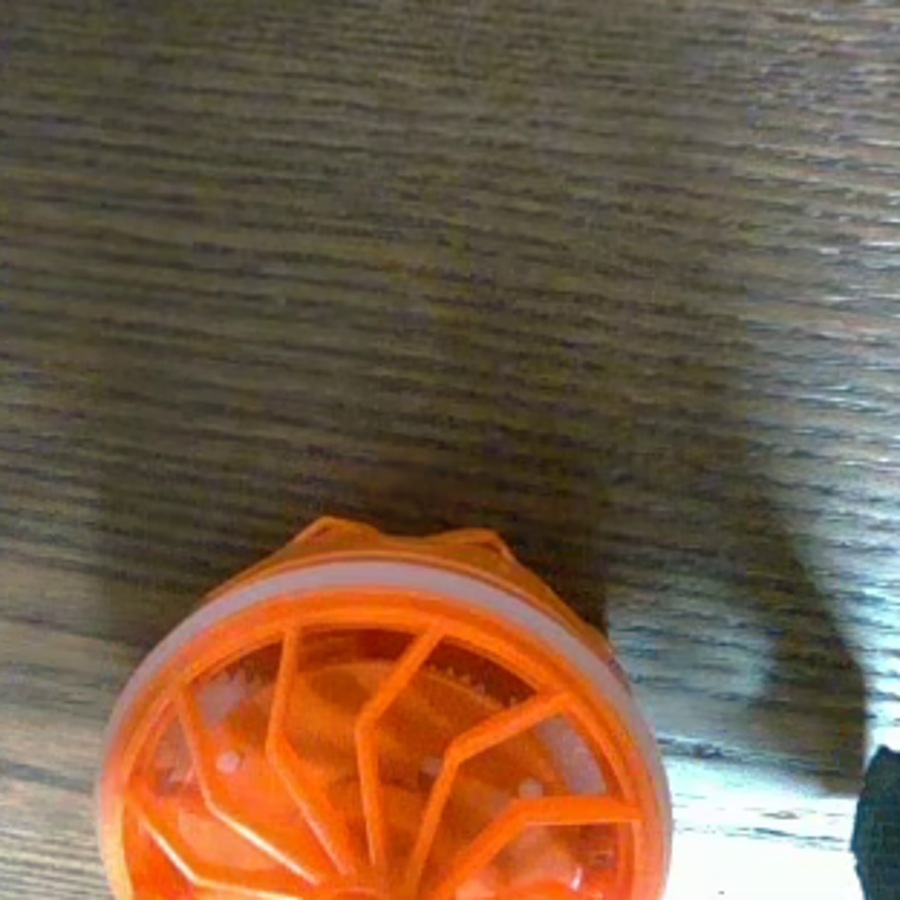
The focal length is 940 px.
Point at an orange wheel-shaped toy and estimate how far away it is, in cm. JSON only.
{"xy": [379, 777], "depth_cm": 7.6}
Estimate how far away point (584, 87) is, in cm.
8.6
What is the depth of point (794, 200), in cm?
8.7
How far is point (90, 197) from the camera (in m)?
0.093
